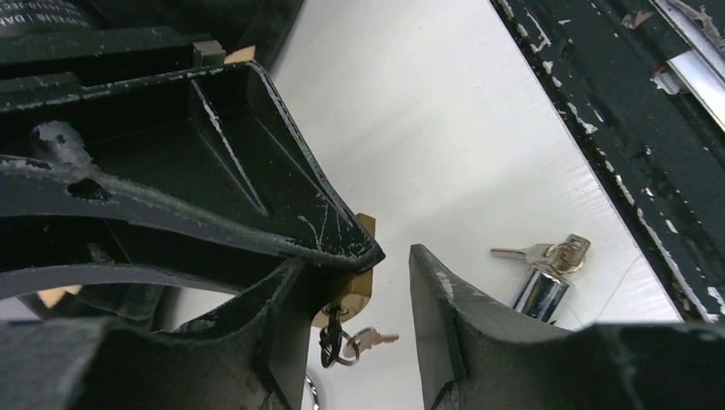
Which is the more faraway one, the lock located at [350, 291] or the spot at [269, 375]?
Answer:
The lock located at [350, 291]
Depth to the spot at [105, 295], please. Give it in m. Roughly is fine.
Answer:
0.40 m
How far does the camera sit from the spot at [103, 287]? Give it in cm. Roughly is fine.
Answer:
40 cm
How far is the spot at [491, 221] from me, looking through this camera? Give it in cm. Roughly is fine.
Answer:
24 cm
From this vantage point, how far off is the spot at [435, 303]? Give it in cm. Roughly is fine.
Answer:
9 cm
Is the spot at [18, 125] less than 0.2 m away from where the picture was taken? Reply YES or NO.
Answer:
YES
